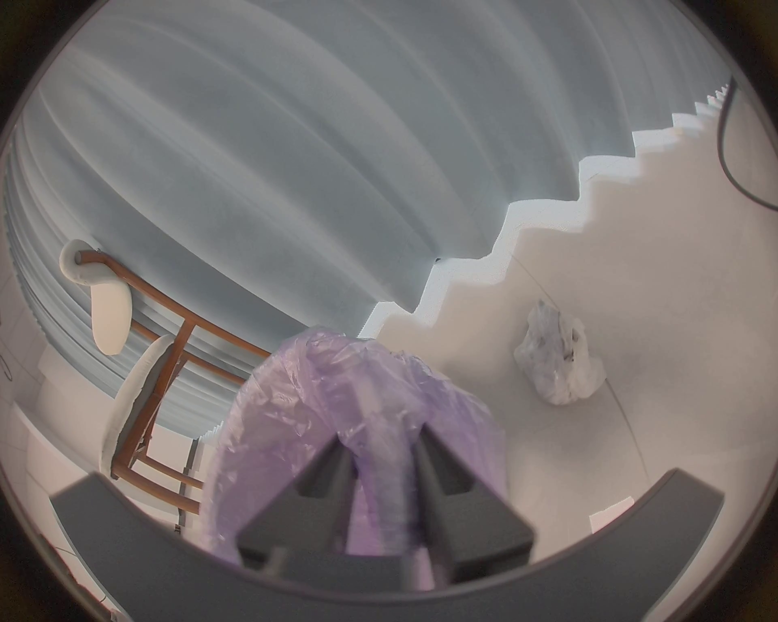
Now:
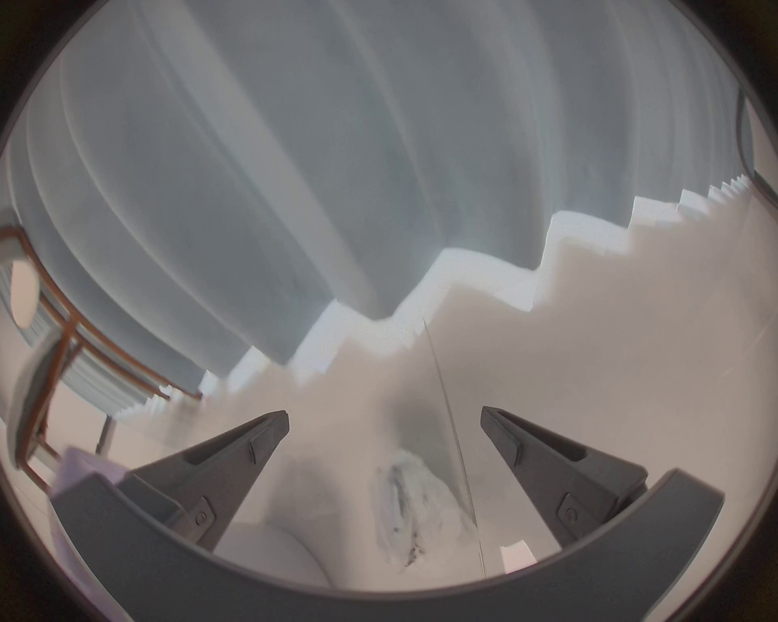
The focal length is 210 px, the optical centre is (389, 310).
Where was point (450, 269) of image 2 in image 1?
[518, 218]
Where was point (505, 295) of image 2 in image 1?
[562, 223]
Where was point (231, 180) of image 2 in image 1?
[360, 177]
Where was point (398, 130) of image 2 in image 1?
[467, 128]
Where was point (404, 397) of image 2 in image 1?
[516, 299]
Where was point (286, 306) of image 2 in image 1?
[409, 264]
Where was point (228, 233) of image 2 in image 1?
[367, 212]
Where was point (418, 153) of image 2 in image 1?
[483, 140]
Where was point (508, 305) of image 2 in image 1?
[566, 228]
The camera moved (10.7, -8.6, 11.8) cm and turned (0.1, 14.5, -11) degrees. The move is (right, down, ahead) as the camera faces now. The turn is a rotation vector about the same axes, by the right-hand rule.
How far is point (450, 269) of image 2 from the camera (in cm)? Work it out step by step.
In image 1: (518, 218)
Lens distortion: too large to triangulate
Depth by eye ≈ 33.3 cm
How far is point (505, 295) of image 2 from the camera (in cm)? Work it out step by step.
In image 1: (562, 223)
Lens distortion: too large to triangulate
Depth by eye ≈ 26.9 cm
